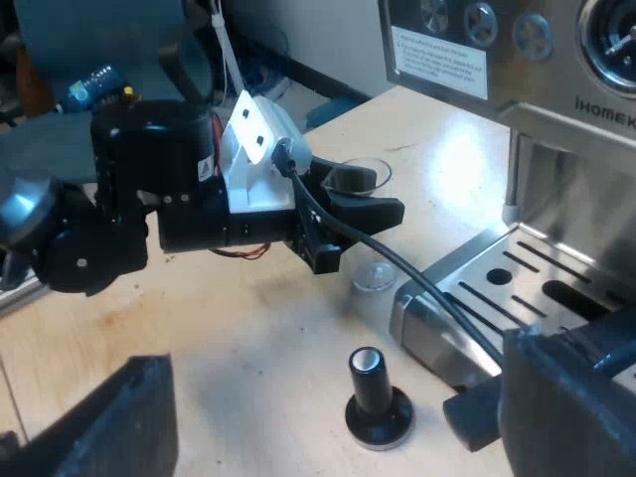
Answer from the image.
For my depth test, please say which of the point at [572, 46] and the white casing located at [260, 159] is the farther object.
white casing located at [260, 159]
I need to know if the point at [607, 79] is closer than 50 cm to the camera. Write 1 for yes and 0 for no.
1
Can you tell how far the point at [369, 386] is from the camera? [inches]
15.9
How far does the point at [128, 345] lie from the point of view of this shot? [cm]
55.1
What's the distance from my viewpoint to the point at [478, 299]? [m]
0.444
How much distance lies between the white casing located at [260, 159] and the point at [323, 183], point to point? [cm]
10.1
